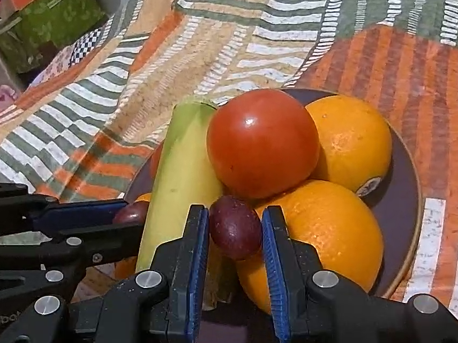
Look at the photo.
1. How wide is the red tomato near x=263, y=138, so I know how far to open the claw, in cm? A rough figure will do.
5 centimetres.
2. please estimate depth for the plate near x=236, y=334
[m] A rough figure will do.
0.14 metres.
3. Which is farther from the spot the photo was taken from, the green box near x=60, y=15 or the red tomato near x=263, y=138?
The green box.
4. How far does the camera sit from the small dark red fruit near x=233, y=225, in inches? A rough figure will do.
5 inches.
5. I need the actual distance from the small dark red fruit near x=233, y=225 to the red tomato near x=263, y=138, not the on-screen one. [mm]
36 millimetres.
